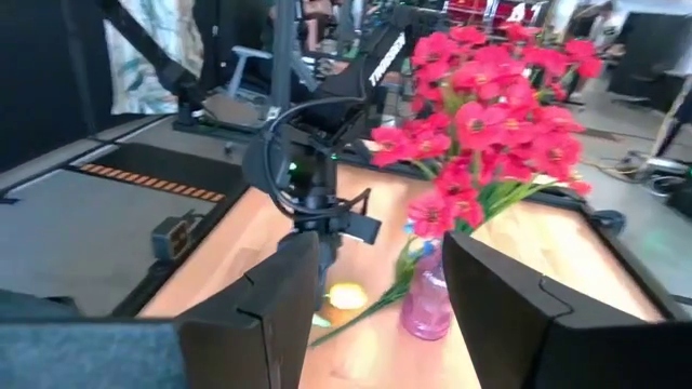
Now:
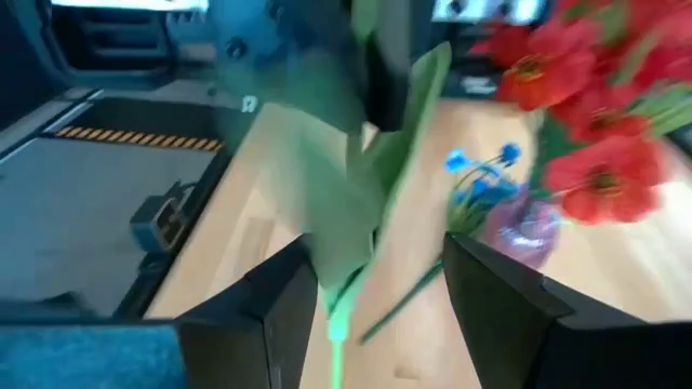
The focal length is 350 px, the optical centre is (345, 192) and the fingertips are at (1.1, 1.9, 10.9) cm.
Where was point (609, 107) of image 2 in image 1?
[460, 179]
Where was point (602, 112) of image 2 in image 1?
[456, 182]
